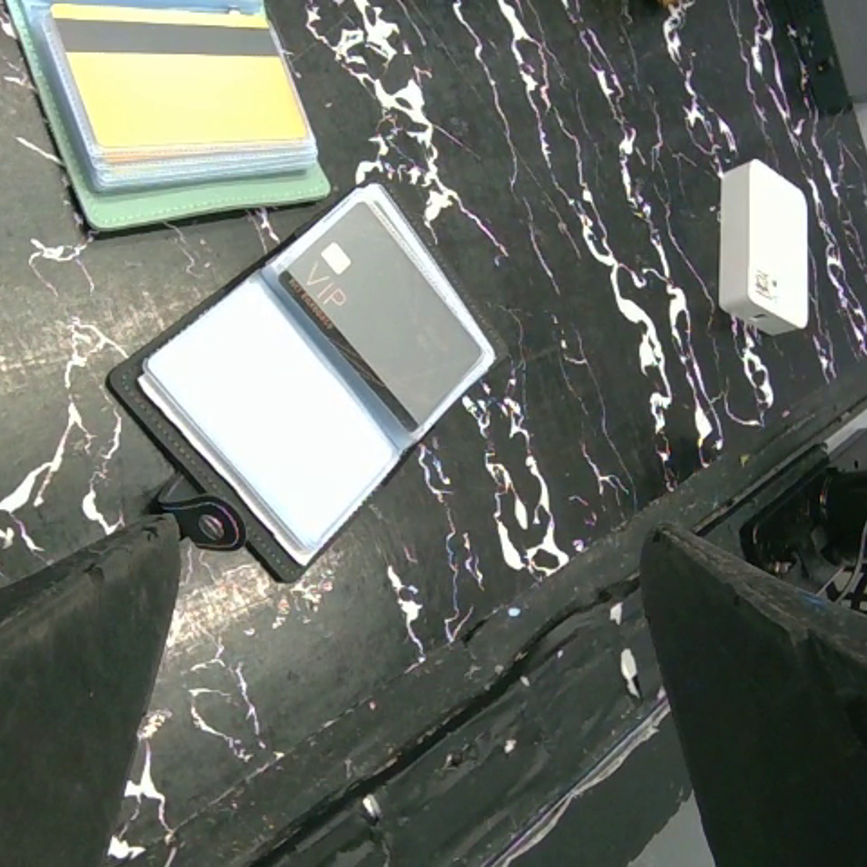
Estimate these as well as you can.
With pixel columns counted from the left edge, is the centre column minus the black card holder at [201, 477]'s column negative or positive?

positive

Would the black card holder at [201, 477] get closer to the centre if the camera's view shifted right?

no

